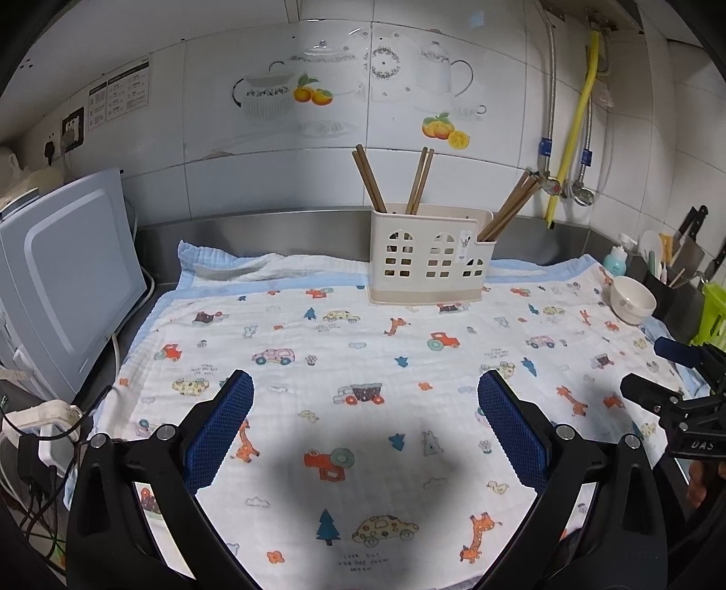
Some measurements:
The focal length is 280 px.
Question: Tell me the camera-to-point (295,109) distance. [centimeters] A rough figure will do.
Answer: ~38 centimeters

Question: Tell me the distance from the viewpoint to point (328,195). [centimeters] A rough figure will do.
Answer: ~47 centimeters

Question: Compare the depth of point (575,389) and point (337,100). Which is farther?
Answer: point (337,100)

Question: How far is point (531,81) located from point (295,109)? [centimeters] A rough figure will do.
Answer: ~49 centimeters

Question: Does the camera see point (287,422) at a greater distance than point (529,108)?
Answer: no

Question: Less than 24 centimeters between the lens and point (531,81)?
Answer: no

